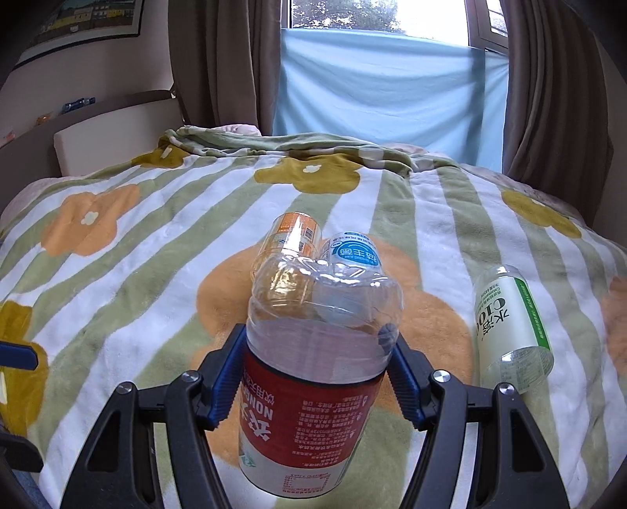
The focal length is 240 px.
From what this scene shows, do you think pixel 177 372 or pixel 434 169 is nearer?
pixel 177 372

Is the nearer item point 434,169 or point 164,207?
point 164,207

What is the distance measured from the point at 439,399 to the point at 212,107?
1151 mm

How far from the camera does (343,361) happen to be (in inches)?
3.06

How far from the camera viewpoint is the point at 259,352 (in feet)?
0.275

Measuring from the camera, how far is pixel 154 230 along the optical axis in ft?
1.090

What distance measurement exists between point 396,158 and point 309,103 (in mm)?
622

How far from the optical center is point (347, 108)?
84.7 centimetres

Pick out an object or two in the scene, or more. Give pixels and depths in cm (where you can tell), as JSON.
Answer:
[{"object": "window", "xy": [376, 15]}, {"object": "soft blanket", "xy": [164, 250], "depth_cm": 28.7}]

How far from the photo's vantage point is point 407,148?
65.6 cm

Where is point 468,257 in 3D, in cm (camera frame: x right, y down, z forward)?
(19.5, -1.3, 26.0)

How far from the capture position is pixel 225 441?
115 mm

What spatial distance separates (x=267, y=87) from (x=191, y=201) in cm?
71.7

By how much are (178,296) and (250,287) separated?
0.257 feet

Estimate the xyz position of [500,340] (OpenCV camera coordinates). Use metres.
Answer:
(0.122, 0.048, 0.117)

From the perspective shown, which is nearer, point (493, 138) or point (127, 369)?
point (127, 369)

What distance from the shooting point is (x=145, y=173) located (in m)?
0.488

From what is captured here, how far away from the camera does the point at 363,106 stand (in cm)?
82.2
